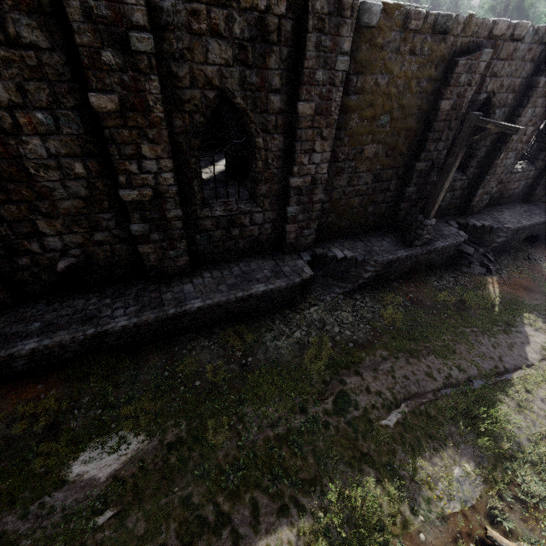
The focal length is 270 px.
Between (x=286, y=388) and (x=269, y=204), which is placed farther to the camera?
(x=269, y=204)

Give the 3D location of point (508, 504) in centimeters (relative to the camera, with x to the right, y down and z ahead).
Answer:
(505, 495, 584)

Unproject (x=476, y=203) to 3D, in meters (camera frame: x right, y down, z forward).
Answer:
(9.96, -3.40, 13.36)

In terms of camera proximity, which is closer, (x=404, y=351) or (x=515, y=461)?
(x=515, y=461)

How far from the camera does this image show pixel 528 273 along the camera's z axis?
12.7m

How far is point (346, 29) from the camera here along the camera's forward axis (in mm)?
6508

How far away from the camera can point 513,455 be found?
6574 mm

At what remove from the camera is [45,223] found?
22.2ft

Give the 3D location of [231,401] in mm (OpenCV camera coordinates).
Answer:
(-1051, 3261, 6934)

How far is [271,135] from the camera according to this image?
7609 millimetres

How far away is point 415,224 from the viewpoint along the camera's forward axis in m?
10.8

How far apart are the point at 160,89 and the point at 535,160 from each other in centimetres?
1790

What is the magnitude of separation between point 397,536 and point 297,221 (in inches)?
324

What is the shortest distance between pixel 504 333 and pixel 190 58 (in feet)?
41.1

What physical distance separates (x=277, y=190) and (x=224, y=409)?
6.49 meters

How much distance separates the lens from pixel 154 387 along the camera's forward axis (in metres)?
7.00

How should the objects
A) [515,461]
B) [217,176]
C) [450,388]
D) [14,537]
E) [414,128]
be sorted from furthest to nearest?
[217,176], [414,128], [450,388], [515,461], [14,537]

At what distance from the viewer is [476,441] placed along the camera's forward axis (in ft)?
21.3

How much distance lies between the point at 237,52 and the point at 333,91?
2681 mm

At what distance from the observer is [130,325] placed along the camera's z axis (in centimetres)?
732

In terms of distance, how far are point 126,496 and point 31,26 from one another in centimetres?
877

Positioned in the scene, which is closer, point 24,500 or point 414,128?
point 24,500

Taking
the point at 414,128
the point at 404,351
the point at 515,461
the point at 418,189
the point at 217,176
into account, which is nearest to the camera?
the point at 515,461
